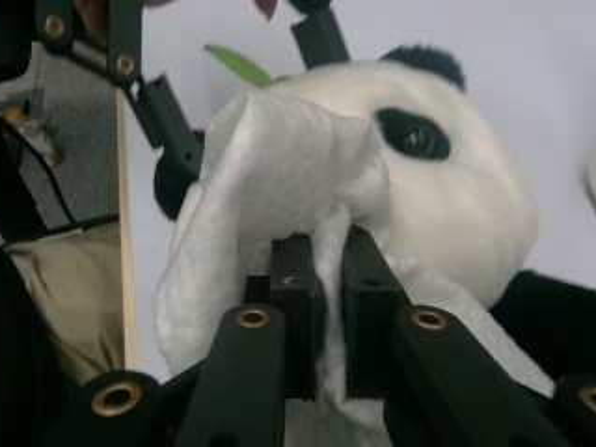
**Find the depth of the crumpled white wipe near x=272, y=168.
[a] 82 mm [b] 181 mm**
[a] 82 mm

**Between point x=84, y=373 and point x=257, y=127, what's closest to the camera?
[a] point x=84, y=373 [b] point x=257, y=127**
[b] point x=257, y=127

**Any idea how far the crumpled white wipe near x=272, y=168 is from point x=421, y=278?
[a] 24 mm [b] 45 mm [c] 7 mm [d] 13 mm**
[b] 45 mm

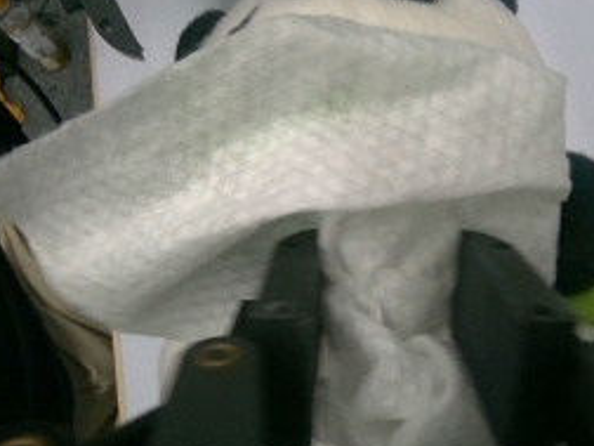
**Find the depth of the white wipe near x=312, y=138.
[a] 95 mm [b] 194 mm [c] 47 mm**
[a] 95 mm

**Between point x=62, y=281 and point x=251, y=331, what's closest to the camera?
[a] point x=251, y=331 [b] point x=62, y=281**
[a] point x=251, y=331

**Any idea how far the white wipe near x=312, y=138 is from point x=590, y=369?
[a] 212 mm [b] 112 mm [c] 59 mm [d] 31 mm**
[c] 59 mm

